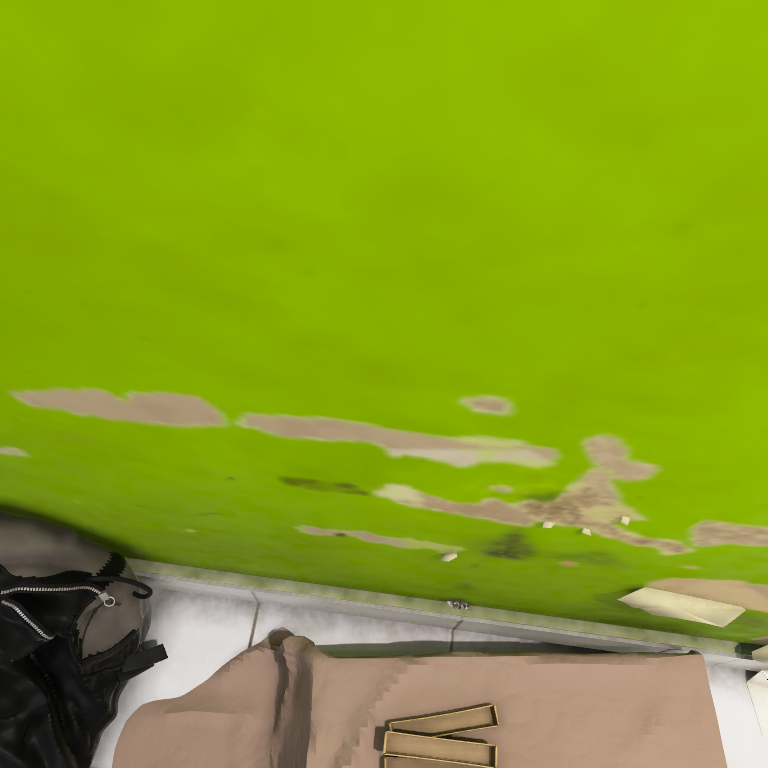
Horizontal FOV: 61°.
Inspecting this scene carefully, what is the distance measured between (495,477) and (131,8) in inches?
15.60

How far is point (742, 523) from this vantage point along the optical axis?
1.740 ft

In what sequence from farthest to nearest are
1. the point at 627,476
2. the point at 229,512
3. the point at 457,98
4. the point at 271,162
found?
the point at 229,512
the point at 627,476
the point at 271,162
the point at 457,98

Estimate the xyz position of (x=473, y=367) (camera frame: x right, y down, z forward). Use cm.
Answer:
(5.2, -0.9, 37.2)

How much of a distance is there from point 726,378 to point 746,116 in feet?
0.568

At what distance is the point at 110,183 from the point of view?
279 millimetres

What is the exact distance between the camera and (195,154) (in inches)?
10.19

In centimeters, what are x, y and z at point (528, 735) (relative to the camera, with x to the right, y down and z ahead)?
(18.0, 43.9, 80.8)

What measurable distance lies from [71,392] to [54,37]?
0.299 meters

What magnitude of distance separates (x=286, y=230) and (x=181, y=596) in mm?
847

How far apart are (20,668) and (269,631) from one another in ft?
1.081

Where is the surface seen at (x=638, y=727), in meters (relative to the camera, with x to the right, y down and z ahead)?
(0.322, 0.434, 0.817)

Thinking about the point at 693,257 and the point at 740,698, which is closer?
the point at 693,257

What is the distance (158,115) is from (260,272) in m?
0.092

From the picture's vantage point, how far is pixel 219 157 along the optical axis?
25.9 cm

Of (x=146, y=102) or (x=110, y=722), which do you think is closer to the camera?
(x=146, y=102)

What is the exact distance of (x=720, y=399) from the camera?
0.370 m

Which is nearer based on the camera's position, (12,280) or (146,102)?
(146,102)

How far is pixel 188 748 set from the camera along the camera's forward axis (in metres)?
0.894

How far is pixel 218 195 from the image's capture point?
0.909 feet

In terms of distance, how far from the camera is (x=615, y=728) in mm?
818

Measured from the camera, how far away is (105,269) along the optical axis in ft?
1.093

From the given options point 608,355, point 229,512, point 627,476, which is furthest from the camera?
point 229,512
